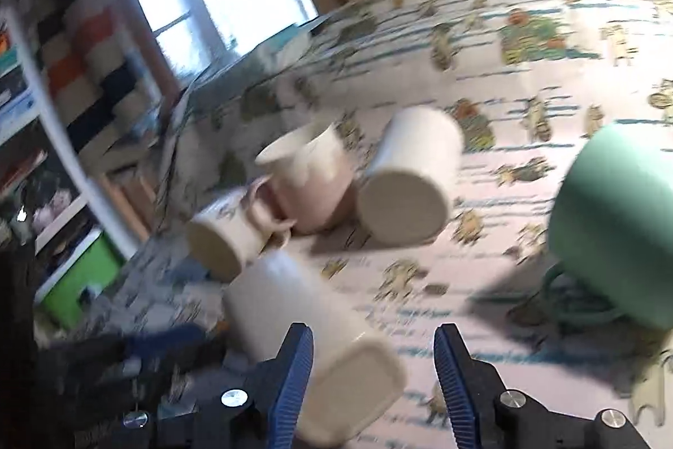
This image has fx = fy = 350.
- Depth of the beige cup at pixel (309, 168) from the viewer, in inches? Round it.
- About 12 inches.
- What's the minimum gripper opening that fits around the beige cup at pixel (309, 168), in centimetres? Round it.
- That'd be about 8 centimetres.
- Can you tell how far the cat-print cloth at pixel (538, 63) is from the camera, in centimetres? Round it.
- The depth is 30 centimetres.
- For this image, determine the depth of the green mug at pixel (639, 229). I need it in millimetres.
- The green mug at pixel (639, 229) sits about 123 millimetres away.
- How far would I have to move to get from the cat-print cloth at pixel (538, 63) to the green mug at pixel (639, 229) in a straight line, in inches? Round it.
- roughly 10 inches
